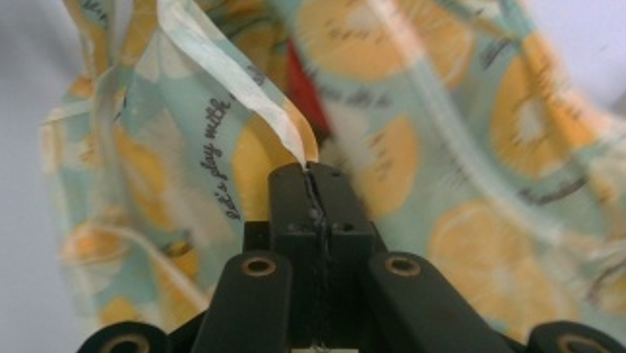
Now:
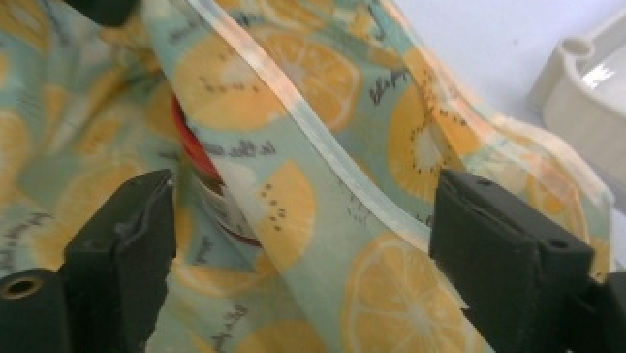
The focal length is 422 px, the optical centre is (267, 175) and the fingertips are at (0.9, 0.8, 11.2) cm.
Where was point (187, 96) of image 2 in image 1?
[308, 38]
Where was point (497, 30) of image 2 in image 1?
[586, 33]
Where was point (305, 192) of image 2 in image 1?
[411, 148]
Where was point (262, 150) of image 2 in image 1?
[378, 101]
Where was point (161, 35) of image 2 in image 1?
out of view
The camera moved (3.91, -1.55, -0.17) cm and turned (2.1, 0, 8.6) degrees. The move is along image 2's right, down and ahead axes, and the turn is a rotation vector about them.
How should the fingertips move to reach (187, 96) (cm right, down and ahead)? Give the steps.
Match in image 1: (308, 38)
Lens distortion: small
Corrected for the turn = (308, 38) rotated by (-2.1, 0, -8.6) degrees = (288, 50)
Disparity in x = 288 − 187 = 101 px
Pixels from centre = 288 − 267 = 21 px
Depth = (focal length × move right − pixels from centre × move ahead) / disparity = (422 × 3.91 − 21 × (-0.17)) / 101 = (1650.02 − (-3.57)) / 101 = 1653.59 / 101 = 16.4 cm
Right of the camera = (x − centre x) × depth / focal length = (187 − 267) × 16.4 / 422 = -3.1 cm
Down from the camera = (y − centre y) × depth / focal length = (96 − 175) × 16.4 / 422 = -3.1 cm
Offset = (right, down, depth) − fingertips = (-3.1, -3.1, 16.4) − (0.9, 0.8, 11.2) = (-4.0, -3.9, 5.2) cm
Between the fingers? no
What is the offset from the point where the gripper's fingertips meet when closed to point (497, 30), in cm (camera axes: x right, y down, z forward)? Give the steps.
Match in image 1: (586, 33)
Lens distortion: small
Corrected for the turn = (586, 33) rotated by (-2.1, 0, -8.6) degrees = (558, 5)
Disparity in x = 558 − 497 = 61 px
Pixels from centre = 558 − 267 = 291 px
Depth = (focal length × move right − pixels from centre × move ahead) / disparity = (422 × 3.91 − 291 × (-0.17)) / 61 = (1650.02 − (-49.47)) / 61 = 1699.49 / 61 = 27.9 cm
Right of the camera = (x − centre x) × depth / focal length = (497 − 267) × 27.9 / 422 = 15.2 cm
Down from the camera = (y − centre y) × depth / focal length = (30 − 175) × 27.9 / 422 = -9.6 cm
Offset = (right, down, depth) − fingertips = (15.2, -9.6, 27.9) − (0.9, 0.8, 11.2) = (14.3, -10.4, 16.7) cm
Between the fingers? no
